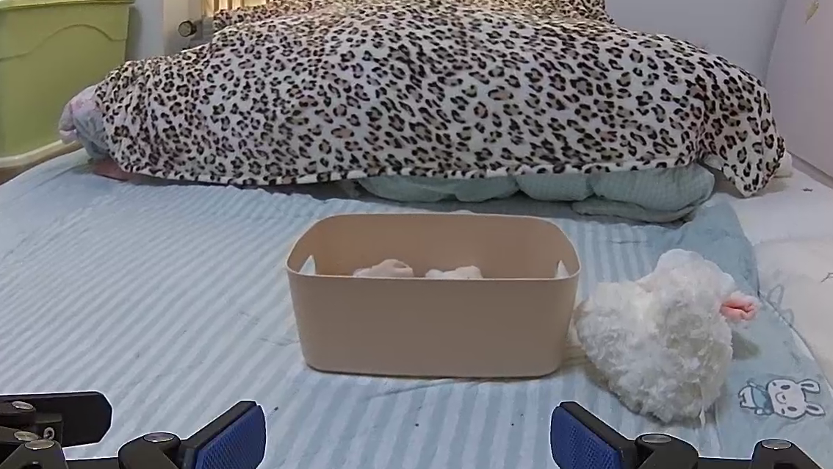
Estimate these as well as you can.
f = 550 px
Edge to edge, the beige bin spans 27.8 cm.
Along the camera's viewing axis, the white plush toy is 47.5 cm out.
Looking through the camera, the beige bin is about 51.8 cm away.
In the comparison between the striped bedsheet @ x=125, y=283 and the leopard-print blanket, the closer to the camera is the striped bedsheet.
